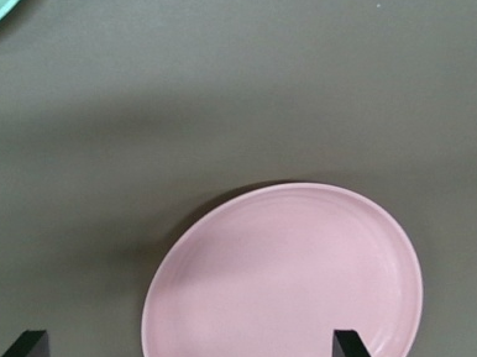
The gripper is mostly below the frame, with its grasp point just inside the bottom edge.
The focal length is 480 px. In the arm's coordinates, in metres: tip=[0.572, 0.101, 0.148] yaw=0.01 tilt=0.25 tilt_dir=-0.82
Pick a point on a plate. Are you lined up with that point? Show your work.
Plate: pixel (294, 262)
Spot straight below the gripper: (165, 193)
Gap right in the picture ≈ 0.087 m
Gap up in the picture ≈ -0.058 m
Picture right, in the arm's axes = (cos(yaw), sin(yaw)) = (cos(0.01), sin(0.01)) = (1.000, 0.010)
Picture up, in the arm's axes = (-sin(yaw), cos(yaw)) = (-0.010, 1.000)
Move = gap right × picture right + gap up × picture up = 0.087 × (1.000, 0.010) + (-0.058) × (-0.010, 1.000) = (0.088, -0.057) m
New position = tip + move = (0.572, 0.101) + (0.088, -0.057) = (0.660, 0.044) m
Distance to move = √(0.088² + (-0.057)²) = 0.105 m
Lined up (within 0.02 m)? 0.105 ≥ 0.02, so no
